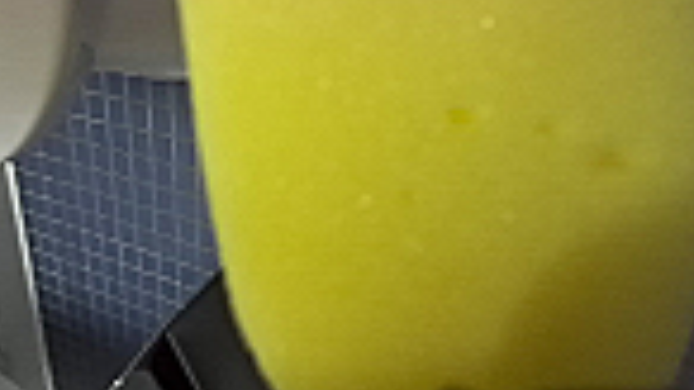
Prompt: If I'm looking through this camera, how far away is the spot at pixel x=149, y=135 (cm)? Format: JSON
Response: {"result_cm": 76}

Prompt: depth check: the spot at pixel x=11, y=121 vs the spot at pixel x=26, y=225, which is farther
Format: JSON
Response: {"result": "spot at pixel x=26, y=225"}

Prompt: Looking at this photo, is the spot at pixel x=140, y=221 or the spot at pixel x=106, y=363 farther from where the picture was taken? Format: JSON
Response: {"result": "spot at pixel x=106, y=363"}

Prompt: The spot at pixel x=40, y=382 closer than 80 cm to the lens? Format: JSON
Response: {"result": false}

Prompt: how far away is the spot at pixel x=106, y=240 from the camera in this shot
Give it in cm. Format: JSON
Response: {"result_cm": 90}

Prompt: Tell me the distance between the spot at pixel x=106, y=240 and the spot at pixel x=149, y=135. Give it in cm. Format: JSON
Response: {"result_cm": 31}

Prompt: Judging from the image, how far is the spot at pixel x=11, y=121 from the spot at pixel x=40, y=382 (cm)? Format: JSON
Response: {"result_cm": 118}

